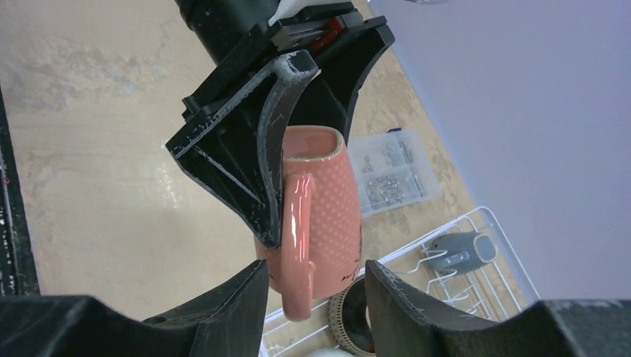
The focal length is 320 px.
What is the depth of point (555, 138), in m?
0.516
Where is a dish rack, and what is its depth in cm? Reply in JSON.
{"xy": [492, 293], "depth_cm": 58.9}
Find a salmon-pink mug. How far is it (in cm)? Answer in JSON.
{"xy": [323, 215], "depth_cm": 19.2}
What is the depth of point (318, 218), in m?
0.192
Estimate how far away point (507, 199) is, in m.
0.612
